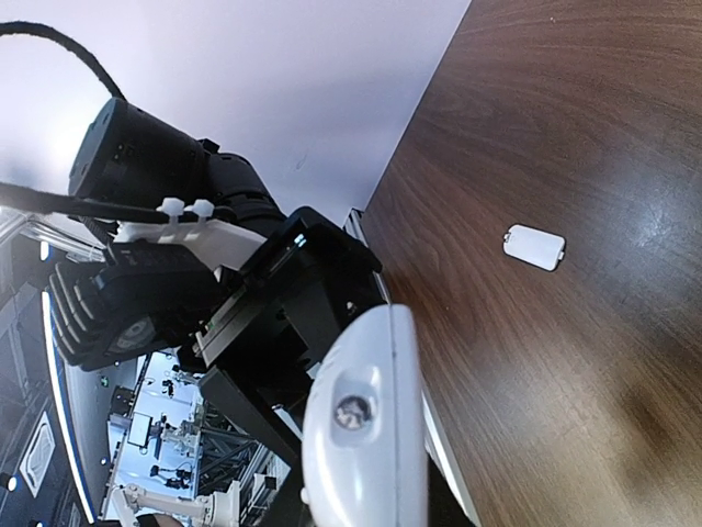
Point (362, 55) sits 606 millimetres from the camera.
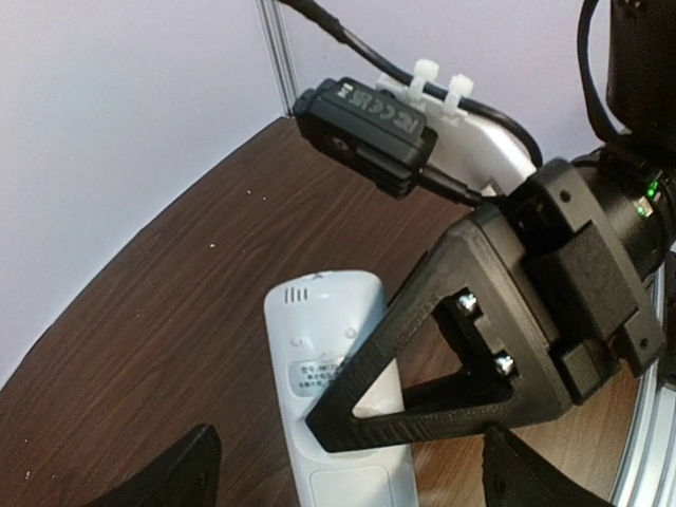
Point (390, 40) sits 503 millimetres from the camera.
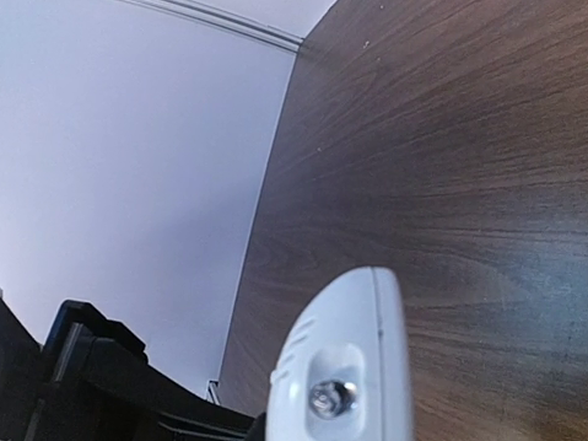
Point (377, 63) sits 401 millimetres from the camera.
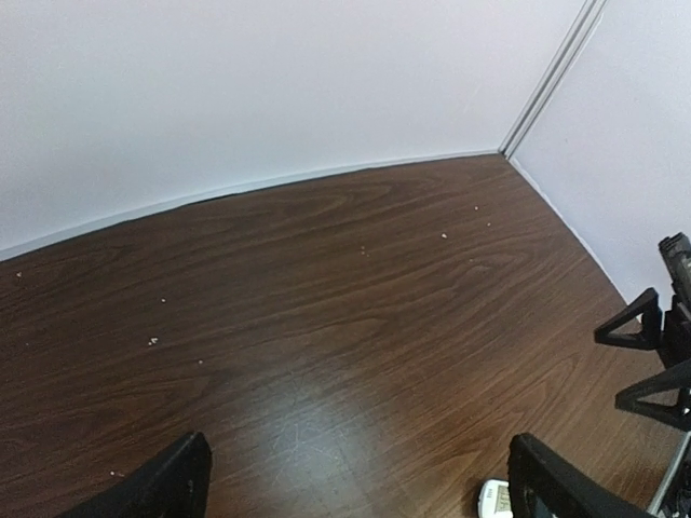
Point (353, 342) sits 391 millimetres from the camera.
